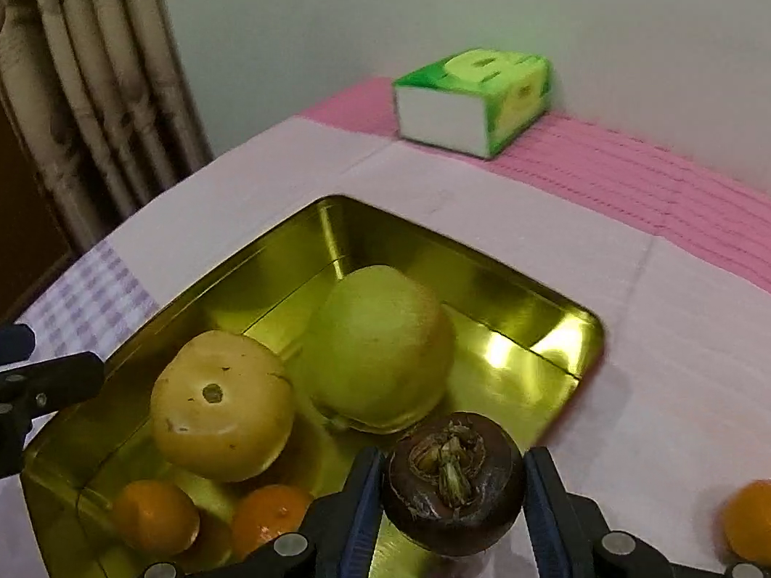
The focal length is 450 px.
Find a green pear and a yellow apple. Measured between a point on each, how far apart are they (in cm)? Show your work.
Green pear: pixel (379, 353), depth ≈ 16.1 cm
Yellow apple: pixel (223, 404), depth ≈ 16.4 cm
Offset in the image plane ≈ 7.0 cm
Depth offset = 16.4 − 16.1 = 0.3 cm
Distance = √(offset in the image plane² + depth offset²) = √(7.0² + 0.3²) = 7.0 cm
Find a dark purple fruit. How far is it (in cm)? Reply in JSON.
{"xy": [453, 492], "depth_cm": 10.1}
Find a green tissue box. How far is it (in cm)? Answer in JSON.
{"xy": [477, 99], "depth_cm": 31.1}
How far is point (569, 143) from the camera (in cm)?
36.8
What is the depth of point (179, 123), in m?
0.842
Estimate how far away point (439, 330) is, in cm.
17.4
